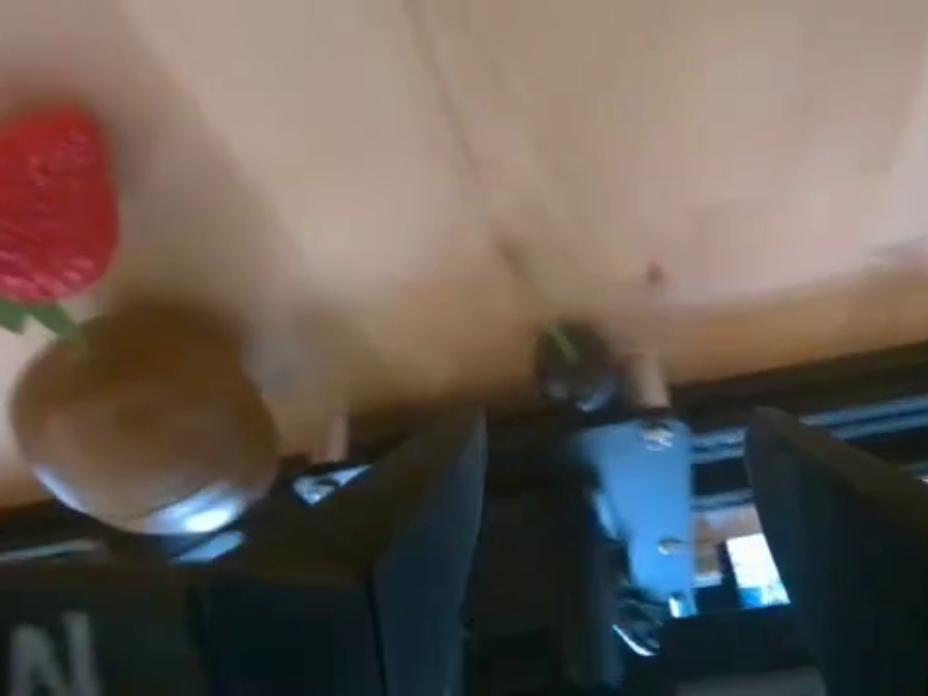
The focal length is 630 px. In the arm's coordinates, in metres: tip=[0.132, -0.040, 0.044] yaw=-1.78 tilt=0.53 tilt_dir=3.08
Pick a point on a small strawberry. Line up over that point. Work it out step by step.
Small strawberry: pixel (24, 196)
Where the gripper would land: (574, 225)
Error right in the picture ≈ -0.098 m
Error up in the picture ≈ 0.029 m
Picture right, in the arm's axes = (cos(yaw), sin(yaw)) = (cos(-1.78), sin(-1.78)) = (-0.208, -0.978)
Picture up, in the arm's axes = (-sin(yaw), cos(yaw)) = (0.978, -0.208)
Move = error right × picture right + error up × picture up = -0.098 × (-0.208, -0.978) + 0.029 × (0.978, -0.208) = (0.049, 0.090) m
Goal = tip + move = (0.132, -0.040) + (0.049, 0.090) = (0.181, 0.050) m
Length of the move = √(0.049² + 0.090²) = 0.102 m
Lined up before moving (within 0.02 m)? 0.102 ≥ 0.02, so no
